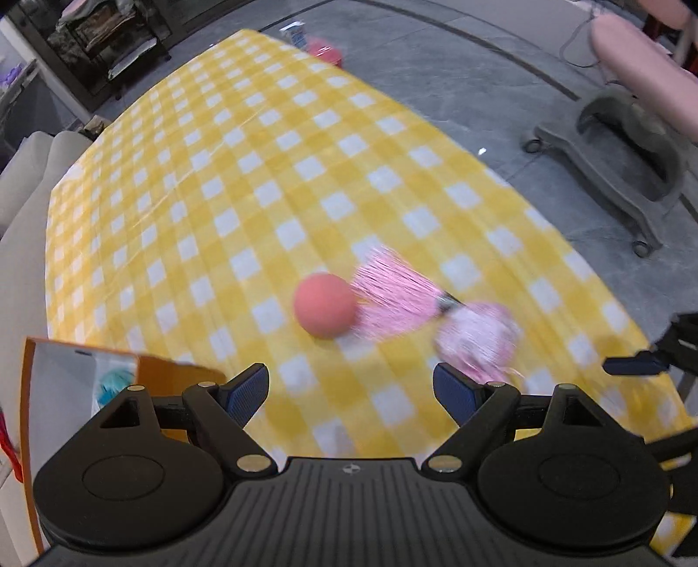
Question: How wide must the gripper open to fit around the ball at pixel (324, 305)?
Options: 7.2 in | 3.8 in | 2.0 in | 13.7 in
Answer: 2.0 in

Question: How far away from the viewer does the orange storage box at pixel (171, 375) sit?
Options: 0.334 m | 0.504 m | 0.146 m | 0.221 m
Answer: 0.221 m

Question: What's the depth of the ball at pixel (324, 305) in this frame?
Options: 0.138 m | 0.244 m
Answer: 0.244 m

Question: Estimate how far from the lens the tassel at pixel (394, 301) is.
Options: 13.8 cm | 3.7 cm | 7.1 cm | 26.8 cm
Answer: 26.8 cm

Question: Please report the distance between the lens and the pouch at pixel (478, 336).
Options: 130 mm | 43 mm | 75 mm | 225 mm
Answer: 225 mm

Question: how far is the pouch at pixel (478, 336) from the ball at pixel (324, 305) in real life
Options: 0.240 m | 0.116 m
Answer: 0.116 m

